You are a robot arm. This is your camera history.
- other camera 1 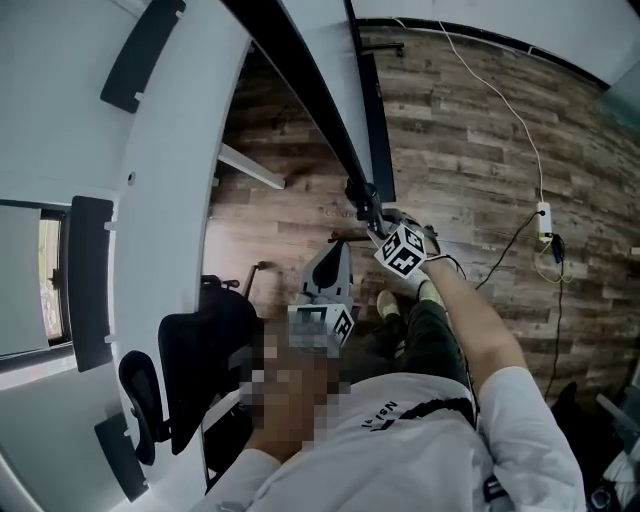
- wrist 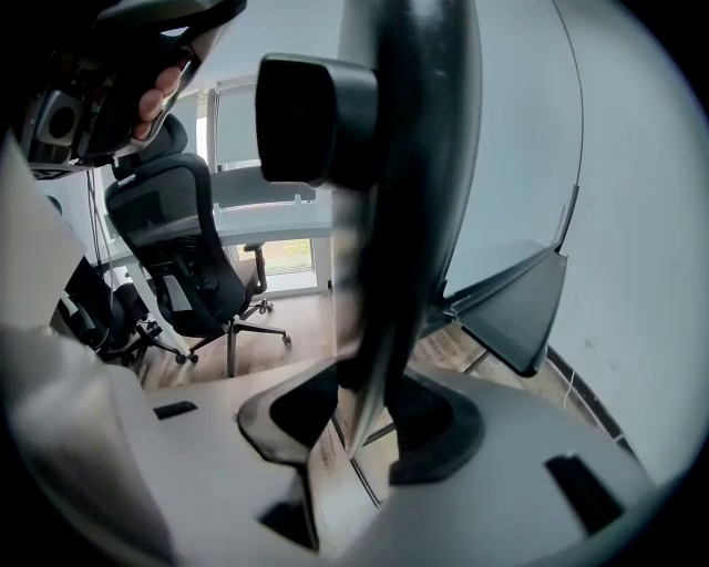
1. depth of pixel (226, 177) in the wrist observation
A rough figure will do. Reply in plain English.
Approximately 79 cm.
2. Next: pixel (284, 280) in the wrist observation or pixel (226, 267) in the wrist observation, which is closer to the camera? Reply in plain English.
The nearer one is pixel (226, 267) in the wrist observation.
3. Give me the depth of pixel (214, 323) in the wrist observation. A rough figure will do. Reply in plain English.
54 cm or so.
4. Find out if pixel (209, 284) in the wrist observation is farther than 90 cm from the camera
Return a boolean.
false
